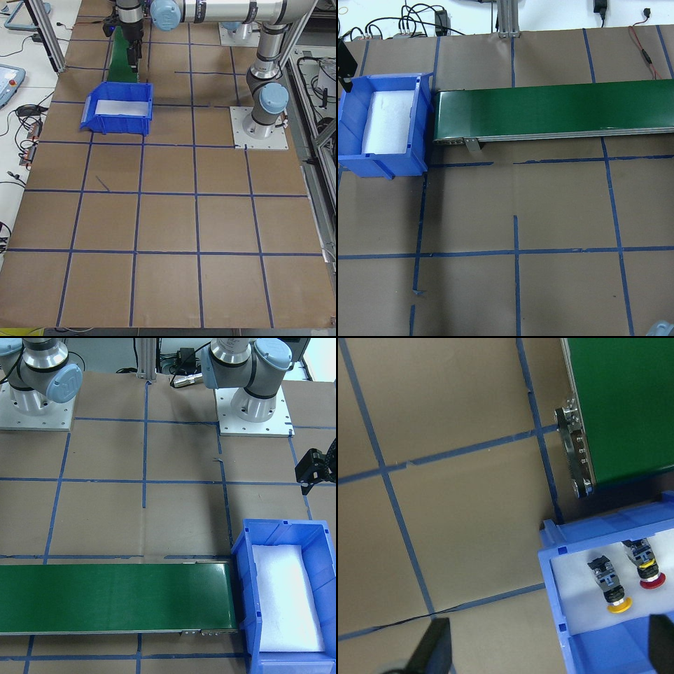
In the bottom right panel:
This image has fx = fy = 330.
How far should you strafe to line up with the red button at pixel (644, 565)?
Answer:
Right 0.159 m.
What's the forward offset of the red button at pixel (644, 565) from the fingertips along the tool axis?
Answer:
~0.300 m.
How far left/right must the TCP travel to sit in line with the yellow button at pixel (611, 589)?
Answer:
Right 0.114 m.
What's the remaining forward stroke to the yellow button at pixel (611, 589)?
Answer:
~0.304 m.
